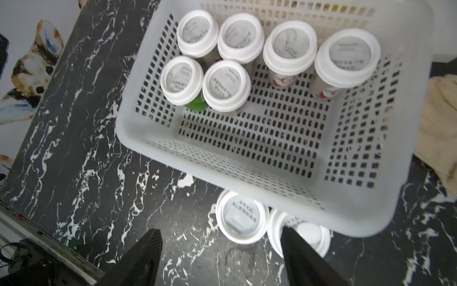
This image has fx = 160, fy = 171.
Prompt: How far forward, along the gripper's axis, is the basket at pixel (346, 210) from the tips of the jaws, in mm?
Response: Close to 66 mm.

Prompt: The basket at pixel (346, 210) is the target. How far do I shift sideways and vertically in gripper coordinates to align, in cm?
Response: The gripper should go 13.6 cm right and 5.1 cm down.

